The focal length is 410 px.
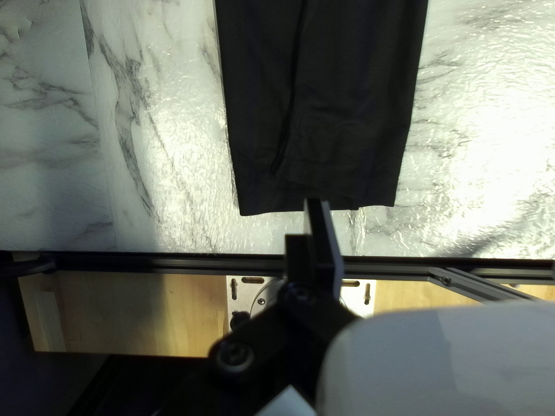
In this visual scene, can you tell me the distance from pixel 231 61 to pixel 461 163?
27.2 centimetres

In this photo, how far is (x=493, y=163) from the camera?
46.7 cm

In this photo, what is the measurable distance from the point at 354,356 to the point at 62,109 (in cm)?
49.8

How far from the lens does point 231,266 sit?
1.693ft

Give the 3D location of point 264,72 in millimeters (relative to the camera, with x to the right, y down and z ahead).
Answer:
(-14, -141, 448)

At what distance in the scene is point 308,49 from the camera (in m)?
0.438

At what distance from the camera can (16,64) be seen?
0.466 meters

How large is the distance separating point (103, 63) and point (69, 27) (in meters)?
0.049

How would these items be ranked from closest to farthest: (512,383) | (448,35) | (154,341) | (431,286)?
(512,383) → (448,35) → (431,286) → (154,341)

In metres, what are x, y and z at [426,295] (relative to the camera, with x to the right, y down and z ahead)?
(0.183, 0.107, 0.520)

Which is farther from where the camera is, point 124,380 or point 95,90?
point 124,380

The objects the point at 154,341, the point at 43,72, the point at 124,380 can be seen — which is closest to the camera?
the point at 43,72

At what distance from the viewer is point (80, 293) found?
0.561 m

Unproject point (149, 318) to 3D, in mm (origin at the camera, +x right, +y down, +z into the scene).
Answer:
(-174, 150, 568)

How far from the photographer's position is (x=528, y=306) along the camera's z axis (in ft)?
0.275

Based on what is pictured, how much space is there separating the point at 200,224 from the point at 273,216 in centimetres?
8.9

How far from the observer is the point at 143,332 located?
0.576 metres

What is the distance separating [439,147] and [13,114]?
18.95 inches

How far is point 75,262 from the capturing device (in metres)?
0.529

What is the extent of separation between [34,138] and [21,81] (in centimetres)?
6.4

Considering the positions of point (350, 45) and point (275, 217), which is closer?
point (350, 45)

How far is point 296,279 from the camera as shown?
0.117 meters
